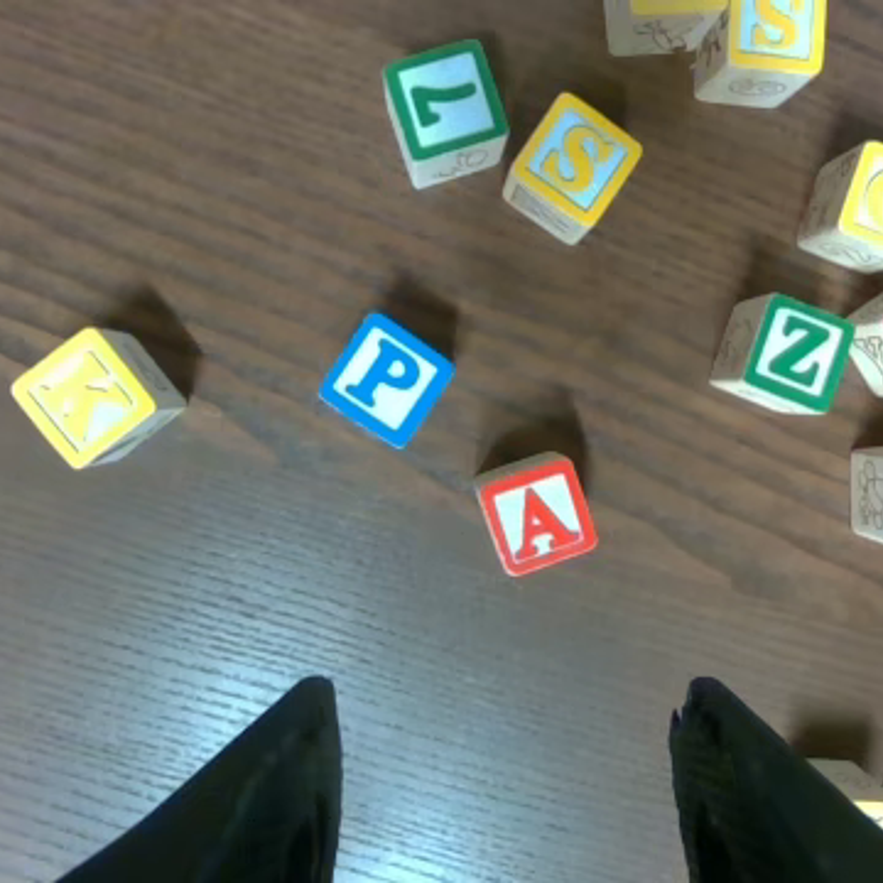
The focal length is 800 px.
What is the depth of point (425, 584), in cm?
26.9
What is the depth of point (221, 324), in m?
0.258
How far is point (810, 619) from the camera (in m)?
0.282
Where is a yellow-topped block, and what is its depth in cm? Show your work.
Pixel: (94, 393)
Endpoints: (44, 437), (147, 358)
Apparent size = √((147 − 44)² + (437 − 358)²) = 130 px
True size ≈ 3.6 cm
Depth = focal length × true size ÷ apparent size = 800 × 3.6 ÷ 130 = 22.2 cm
